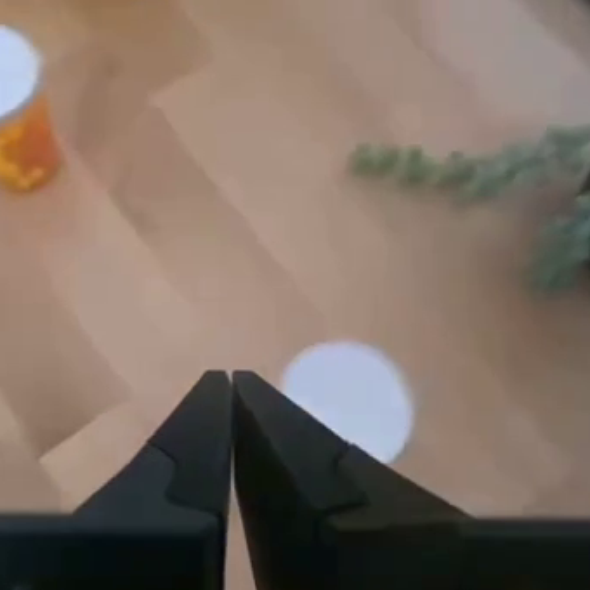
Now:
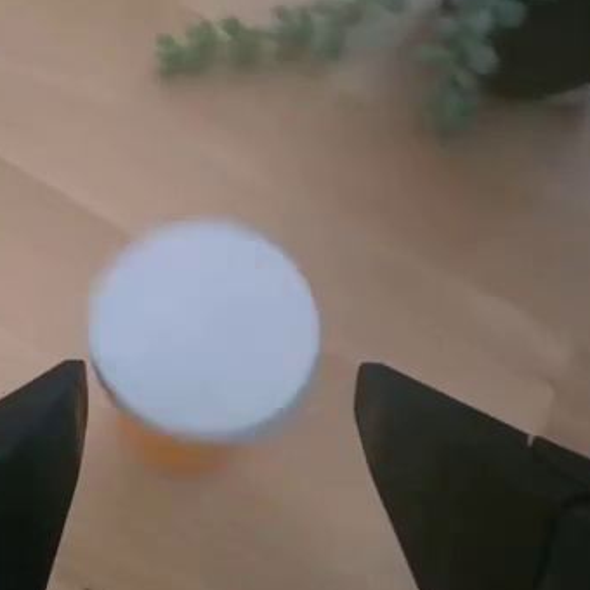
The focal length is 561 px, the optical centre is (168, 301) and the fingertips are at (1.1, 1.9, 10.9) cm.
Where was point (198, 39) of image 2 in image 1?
[386, 154]
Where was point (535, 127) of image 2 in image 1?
out of view
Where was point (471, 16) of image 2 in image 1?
out of view
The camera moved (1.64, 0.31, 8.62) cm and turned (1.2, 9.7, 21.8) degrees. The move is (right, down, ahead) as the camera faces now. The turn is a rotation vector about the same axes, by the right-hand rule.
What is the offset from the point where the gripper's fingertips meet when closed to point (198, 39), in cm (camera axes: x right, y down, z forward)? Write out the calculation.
Match in image 1: (386, 154)
Lens distortion: small
Without the rotation = (386, 154) rotated by (-1.2, -9.7, -21.8) degrees = (220, 122)
Parallax in y = 122 − 39 = 83 px
Pixels from centre = 122 − 301 = -179 px
Depth = (focal length × move down − pixels from centre × move ahead) ÷ parallax = (561 × 0.31 − (-179) × 8.62) ÷ 83 = (173.91 − (-1542.98)) ÷ 83 = 1716.89 ÷ 83 = 20.7 cm
Right of the camera = (x − centre x) × depth ÷ focal length = (198 − 168) × 20.7 ÷ 561 = 1.1 cm
Down from the camera = (y − centre y) × depth ÷ focal length = (39 − 301) × 20.7 ÷ 561 = -9.7 cm
Offset = (right, down, depth) − fingertips = (1.1, -9.7, 20.7) − (1.1, 1.9, 10.9) = (0.0, -11.6, 9.8) cm
Would the fingertips close on that exact spot? no
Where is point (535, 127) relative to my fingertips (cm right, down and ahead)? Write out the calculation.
Match in image 1: out of view, so can't triangulate
Depth ≈ 20.4 cm
Right of the camera ≈ 13.5 cm
Down from the camera ≈ -6.4 cm
Offset = (right, down, depth) − fingertips = (13.5, -6.4, 20.4) − (1.1, 1.9, 10.9) = (12.4, -8.3, 9.5) cm
Would the fingertips close on that exact spot? no
